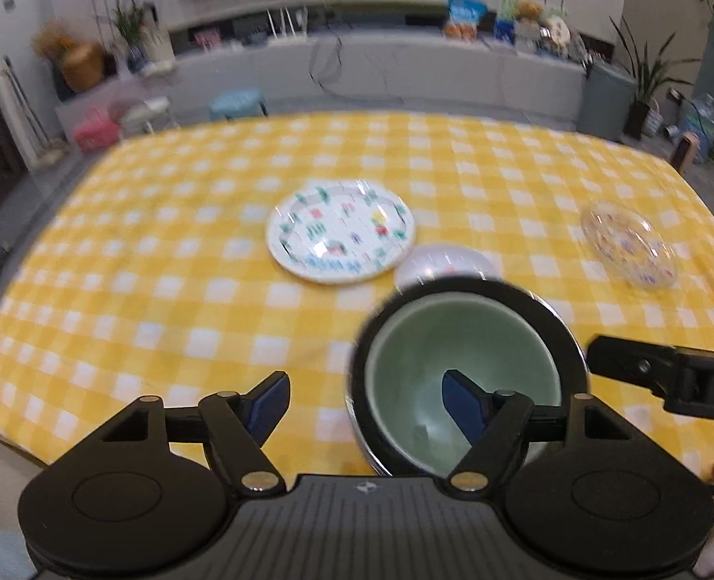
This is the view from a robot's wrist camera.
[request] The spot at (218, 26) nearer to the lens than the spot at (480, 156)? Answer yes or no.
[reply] no
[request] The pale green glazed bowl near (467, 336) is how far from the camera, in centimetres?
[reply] 19.8 cm
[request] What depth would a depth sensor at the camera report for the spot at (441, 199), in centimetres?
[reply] 40.4 cm
